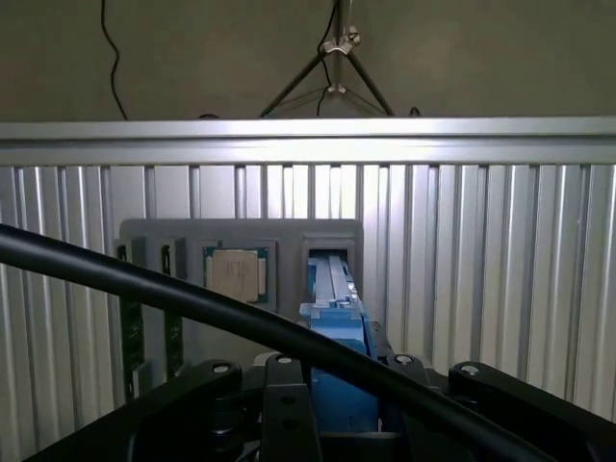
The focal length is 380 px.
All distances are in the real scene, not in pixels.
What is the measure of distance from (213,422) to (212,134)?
26.3cm

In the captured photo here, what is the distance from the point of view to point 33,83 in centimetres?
118.8

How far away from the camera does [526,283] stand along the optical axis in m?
0.313

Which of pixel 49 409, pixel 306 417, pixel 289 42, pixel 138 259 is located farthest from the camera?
pixel 289 42

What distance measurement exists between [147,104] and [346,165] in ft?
3.468

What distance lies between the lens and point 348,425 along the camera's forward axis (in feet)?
0.372

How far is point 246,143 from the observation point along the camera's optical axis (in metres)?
0.317

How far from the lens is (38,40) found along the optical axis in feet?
3.876

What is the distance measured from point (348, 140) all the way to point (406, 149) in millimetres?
48

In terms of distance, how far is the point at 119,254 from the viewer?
302 millimetres

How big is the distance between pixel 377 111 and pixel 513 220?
0.804 meters

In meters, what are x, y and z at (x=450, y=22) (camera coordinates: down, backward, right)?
(-0.645, -1.137, 0.434)

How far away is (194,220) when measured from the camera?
0.316 metres

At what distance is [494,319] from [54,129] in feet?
1.339

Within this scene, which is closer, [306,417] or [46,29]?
[306,417]

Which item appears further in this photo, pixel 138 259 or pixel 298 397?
pixel 138 259

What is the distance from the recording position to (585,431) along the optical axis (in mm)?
74

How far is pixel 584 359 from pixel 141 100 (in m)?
1.245

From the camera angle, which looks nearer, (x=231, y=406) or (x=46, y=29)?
(x=231, y=406)

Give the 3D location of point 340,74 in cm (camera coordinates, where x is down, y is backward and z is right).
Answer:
(-42.6, -100.1, 8.6)

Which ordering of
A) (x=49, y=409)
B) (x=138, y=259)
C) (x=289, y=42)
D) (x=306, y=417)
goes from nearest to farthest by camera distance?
(x=306, y=417)
(x=138, y=259)
(x=49, y=409)
(x=289, y=42)

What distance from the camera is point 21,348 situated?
346mm

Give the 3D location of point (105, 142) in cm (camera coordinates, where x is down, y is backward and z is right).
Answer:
(-7.9, -32.3, -17.4)
